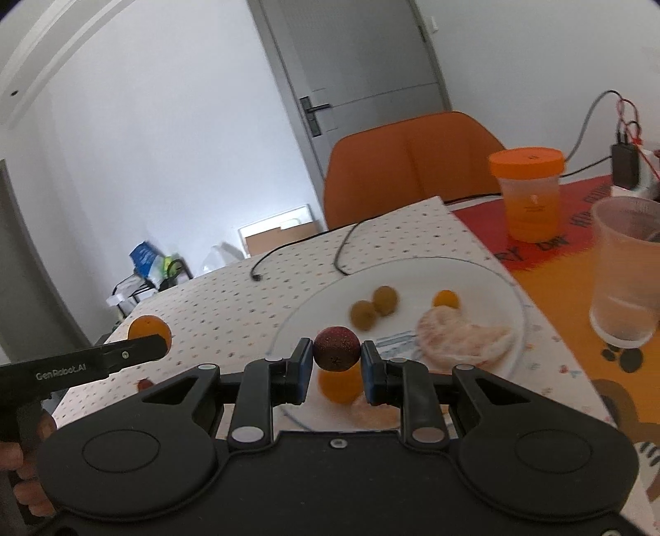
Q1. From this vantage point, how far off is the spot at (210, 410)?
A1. about 7.4cm

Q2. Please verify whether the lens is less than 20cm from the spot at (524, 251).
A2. no

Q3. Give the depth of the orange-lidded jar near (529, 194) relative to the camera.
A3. about 30.4cm

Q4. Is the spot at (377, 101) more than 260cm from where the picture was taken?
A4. no

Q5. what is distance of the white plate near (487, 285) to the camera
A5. about 24.3cm

